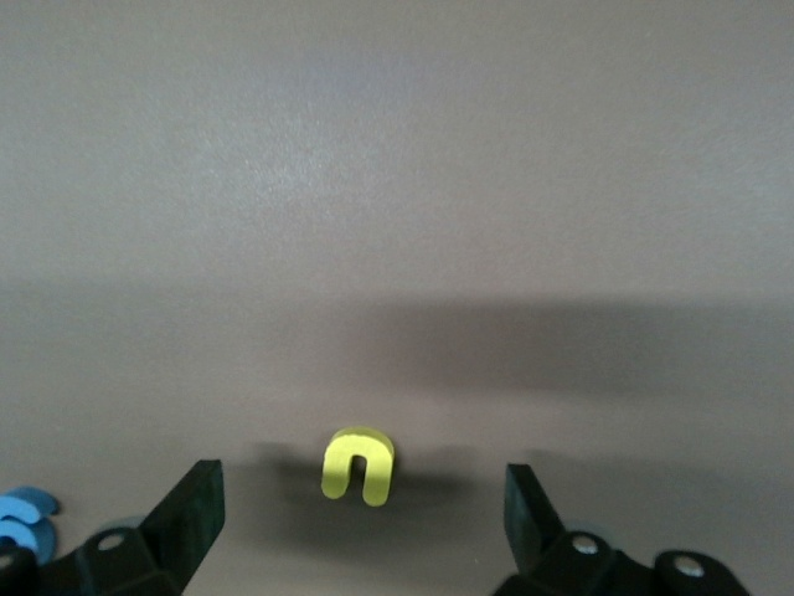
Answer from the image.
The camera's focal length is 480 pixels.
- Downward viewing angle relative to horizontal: 83°
